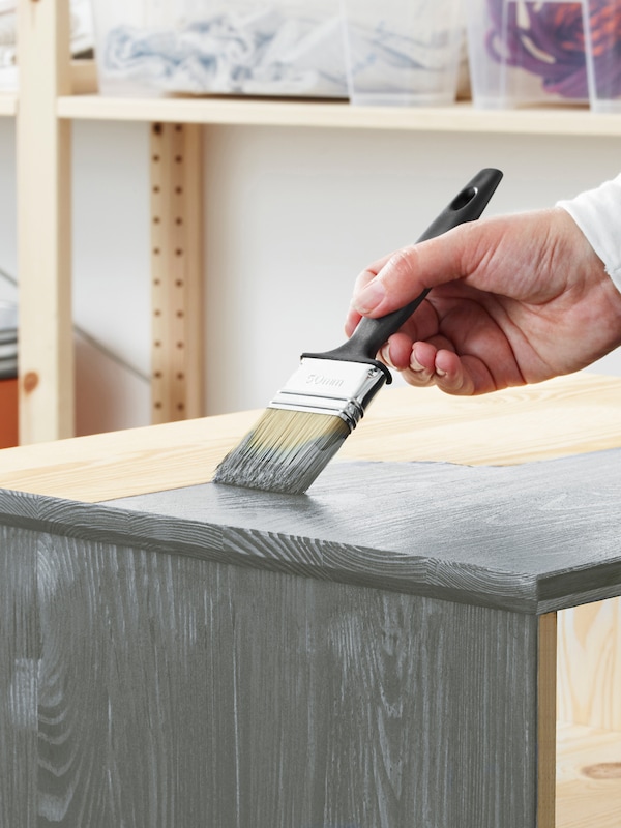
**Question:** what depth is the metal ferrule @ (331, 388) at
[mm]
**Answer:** I'd say 1055mm.

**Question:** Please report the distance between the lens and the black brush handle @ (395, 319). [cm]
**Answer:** Looks like 109.6cm.

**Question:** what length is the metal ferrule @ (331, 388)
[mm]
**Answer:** Maybe 52mm.

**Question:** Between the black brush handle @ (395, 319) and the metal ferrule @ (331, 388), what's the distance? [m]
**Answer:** I get 0.063m.

